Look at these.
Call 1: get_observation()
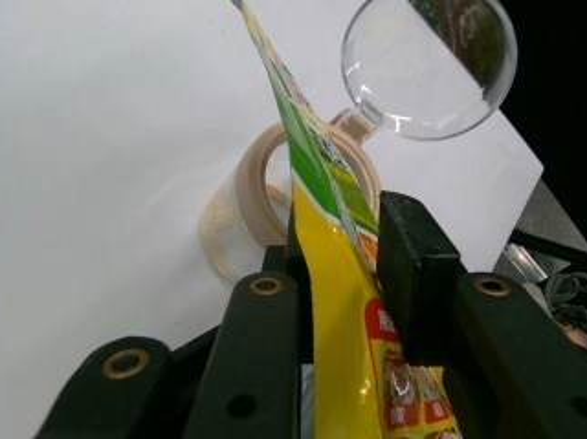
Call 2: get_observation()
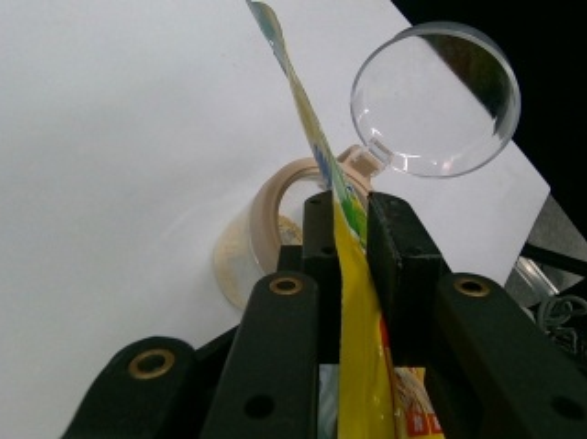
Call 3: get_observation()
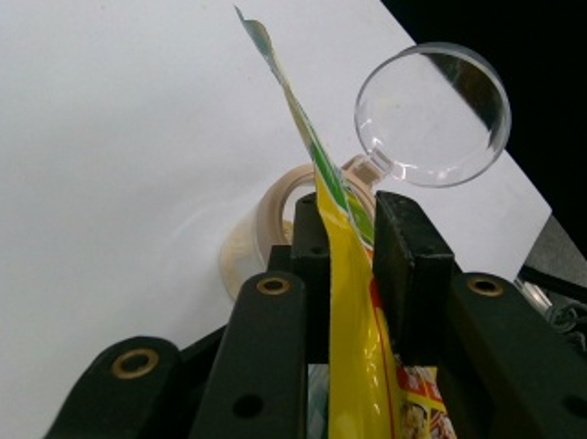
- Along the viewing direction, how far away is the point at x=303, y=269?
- Somewhere near 8.3 centimetres.
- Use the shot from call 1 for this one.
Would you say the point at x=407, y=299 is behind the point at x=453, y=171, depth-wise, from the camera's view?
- no
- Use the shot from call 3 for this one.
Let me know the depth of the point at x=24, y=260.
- I'd say 24.4 centimetres.
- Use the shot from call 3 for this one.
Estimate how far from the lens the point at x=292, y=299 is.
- Its depth is about 7.2 centimetres.
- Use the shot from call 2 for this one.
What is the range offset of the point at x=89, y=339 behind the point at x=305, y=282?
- Around 15.9 centimetres deeper.
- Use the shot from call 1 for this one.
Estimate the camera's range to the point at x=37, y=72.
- Maybe 25.7 centimetres.
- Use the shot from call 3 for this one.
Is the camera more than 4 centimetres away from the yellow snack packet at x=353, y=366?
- yes
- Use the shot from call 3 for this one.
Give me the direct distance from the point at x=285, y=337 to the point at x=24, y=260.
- Just about 24.2 centimetres.
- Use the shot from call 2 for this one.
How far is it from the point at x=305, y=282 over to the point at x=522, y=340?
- About 3.8 centimetres.
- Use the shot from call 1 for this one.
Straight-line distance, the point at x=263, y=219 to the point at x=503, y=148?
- Roughly 36.5 centimetres in a straight line.
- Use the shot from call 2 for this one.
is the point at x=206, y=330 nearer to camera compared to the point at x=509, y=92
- no
